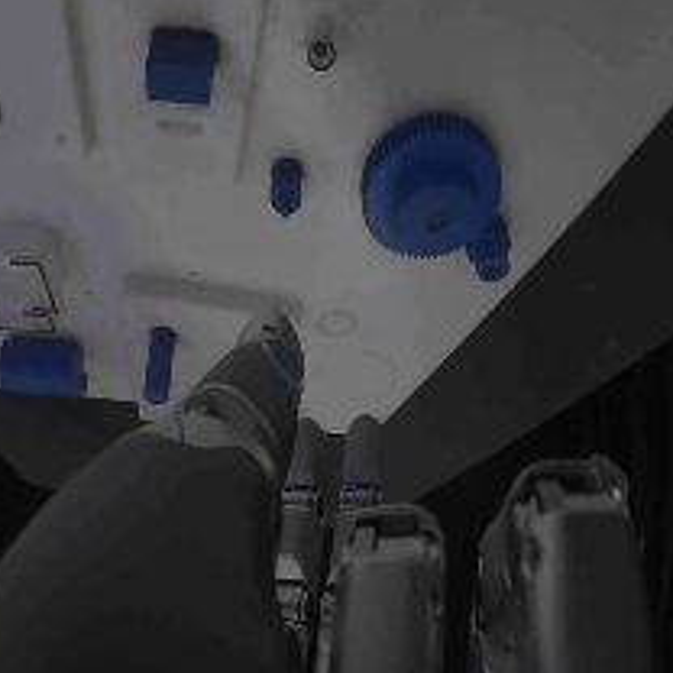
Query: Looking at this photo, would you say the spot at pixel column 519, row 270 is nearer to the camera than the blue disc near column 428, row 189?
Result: no
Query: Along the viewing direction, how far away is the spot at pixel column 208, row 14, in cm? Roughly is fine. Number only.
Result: 14
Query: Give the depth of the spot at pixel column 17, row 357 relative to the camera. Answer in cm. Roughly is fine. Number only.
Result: 25
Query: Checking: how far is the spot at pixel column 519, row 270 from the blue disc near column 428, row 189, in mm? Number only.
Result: 85
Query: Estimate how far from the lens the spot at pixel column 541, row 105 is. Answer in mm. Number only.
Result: 172
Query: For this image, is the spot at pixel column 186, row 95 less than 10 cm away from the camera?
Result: no
